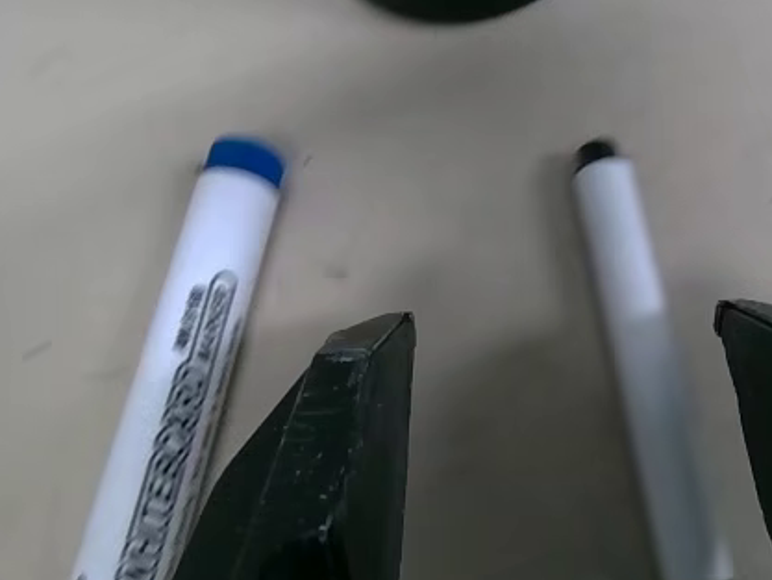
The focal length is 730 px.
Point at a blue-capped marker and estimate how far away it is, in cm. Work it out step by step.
Location: (165, 391)
Endpoints: (124, 410), (214, 438)
Span in the image = √((214 − 124)² + (438 − 410)²) = 94 px
True span ≈ 1.5 cm
Distance = focal length × true span ÷ span in the image = 730 × 1.5 ÷ 94 = 11.6 cm
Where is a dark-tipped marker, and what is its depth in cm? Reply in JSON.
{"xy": [645, 362], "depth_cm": 11.7}
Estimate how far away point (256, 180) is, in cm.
13.4
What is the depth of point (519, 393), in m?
0.121
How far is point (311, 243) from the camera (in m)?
0.136
